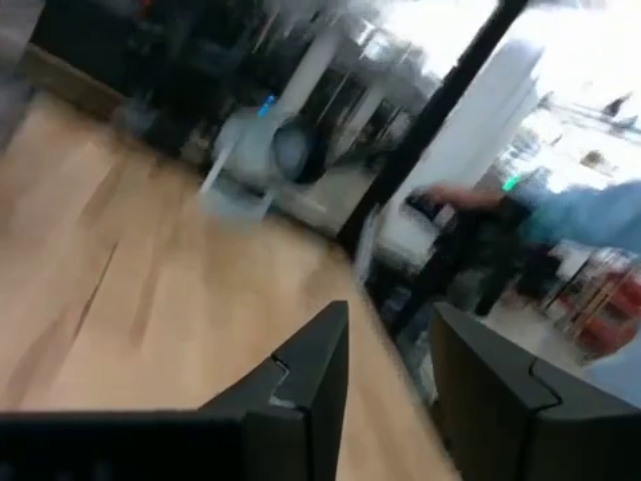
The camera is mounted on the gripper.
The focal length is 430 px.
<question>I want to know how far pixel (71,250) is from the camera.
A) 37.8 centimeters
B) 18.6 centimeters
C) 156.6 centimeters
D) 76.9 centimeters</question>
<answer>A)</answer>
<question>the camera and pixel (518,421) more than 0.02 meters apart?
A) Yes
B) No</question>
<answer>A)</answer>
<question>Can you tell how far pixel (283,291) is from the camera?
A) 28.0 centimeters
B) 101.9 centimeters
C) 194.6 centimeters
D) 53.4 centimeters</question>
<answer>D)</answer>
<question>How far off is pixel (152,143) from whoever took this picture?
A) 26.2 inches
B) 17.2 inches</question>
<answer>A)</answer>
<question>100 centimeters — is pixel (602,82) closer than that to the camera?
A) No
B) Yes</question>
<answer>A)</answer>
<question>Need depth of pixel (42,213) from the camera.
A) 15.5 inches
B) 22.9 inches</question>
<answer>A)</answer>
